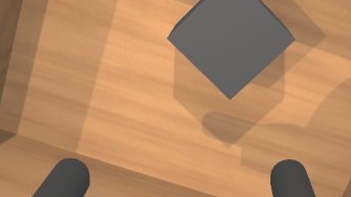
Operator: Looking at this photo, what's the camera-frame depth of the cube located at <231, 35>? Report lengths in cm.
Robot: Roughly 16.2 cm.
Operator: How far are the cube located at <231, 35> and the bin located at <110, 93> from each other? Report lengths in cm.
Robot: Roughly 6.7 cm.
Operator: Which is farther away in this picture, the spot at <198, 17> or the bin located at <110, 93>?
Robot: The bin located at <110, 93>.
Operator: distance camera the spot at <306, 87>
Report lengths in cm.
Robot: Roughly 19.7 cm.
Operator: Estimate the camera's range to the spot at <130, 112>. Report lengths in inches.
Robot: Roughly 8.2 in.
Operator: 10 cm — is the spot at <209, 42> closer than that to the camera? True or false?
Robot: False.
